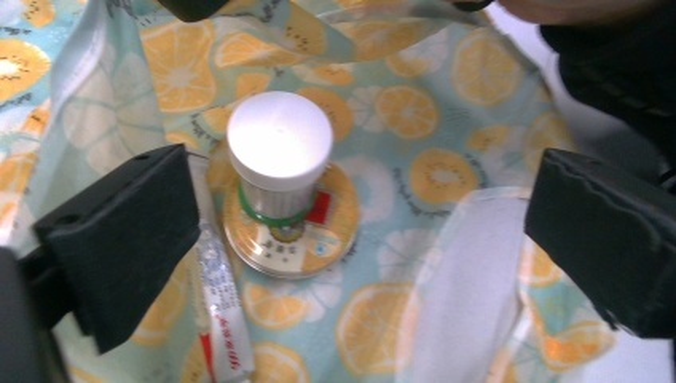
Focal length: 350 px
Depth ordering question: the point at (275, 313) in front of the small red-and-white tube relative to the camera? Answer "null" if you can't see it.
Nope

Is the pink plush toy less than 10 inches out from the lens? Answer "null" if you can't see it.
null

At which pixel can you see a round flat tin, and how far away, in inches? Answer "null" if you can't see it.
(319, 235), 6.9 inches

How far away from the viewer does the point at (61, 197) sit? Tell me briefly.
About 3.4 inches.

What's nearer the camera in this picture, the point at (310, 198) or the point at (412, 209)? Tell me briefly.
The point at (310, 198), it seems.

